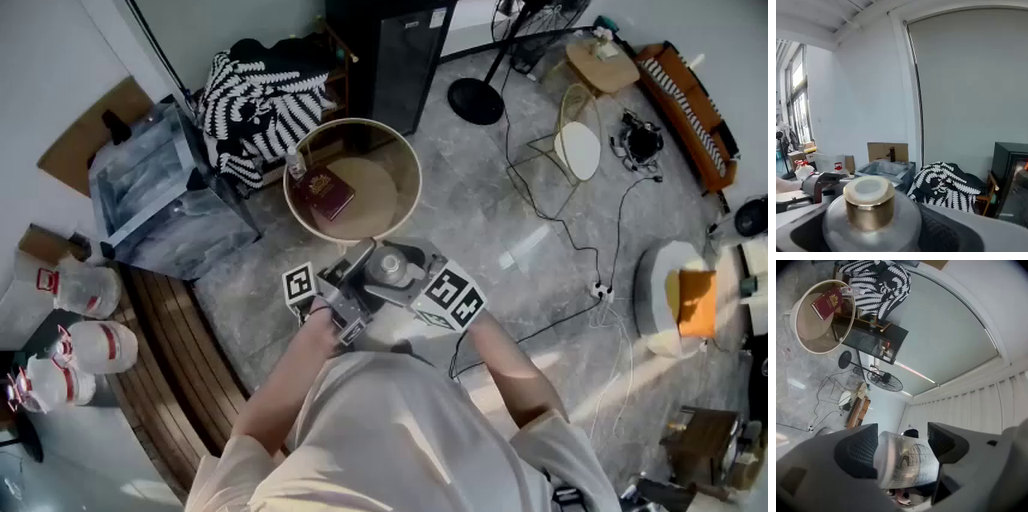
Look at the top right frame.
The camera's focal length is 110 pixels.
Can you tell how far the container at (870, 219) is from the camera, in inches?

Around 2.0 in

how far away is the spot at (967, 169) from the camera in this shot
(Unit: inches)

Around 50.4 in

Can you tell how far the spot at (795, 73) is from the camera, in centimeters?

Around 332.4 cm

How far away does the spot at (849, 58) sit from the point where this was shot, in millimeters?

Around 1657 mm

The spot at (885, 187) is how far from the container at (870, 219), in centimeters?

Around 2.1 cm

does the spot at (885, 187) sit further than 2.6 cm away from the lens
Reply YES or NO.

YES

